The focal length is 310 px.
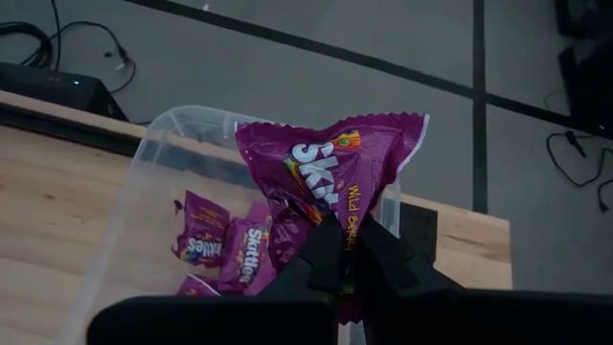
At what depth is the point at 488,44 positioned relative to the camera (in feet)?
5.881

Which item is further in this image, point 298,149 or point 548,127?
point 548,127

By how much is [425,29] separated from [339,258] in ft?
6.511

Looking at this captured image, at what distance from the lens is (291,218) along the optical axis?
11.2 centimetres

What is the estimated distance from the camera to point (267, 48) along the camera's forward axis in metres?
1.508

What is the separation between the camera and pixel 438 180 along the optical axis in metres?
1.392

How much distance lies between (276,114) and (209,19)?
0.619m

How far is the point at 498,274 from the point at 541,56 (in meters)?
2.029

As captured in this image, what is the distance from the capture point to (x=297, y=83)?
1.458 meters

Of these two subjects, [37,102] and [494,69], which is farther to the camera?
[494,69]

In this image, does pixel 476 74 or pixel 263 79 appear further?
pixel 476 74

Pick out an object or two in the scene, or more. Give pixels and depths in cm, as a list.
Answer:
- purple packet [329,177]: 10.3 cm

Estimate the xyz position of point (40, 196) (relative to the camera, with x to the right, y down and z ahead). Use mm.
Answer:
(-287, 25, 329)

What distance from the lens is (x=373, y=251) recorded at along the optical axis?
7.6cm

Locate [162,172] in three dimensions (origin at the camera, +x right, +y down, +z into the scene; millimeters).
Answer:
(-108, -1, 229)

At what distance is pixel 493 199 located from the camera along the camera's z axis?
4.602ft

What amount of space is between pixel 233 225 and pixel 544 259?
1.523 m

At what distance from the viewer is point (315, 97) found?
1.447m
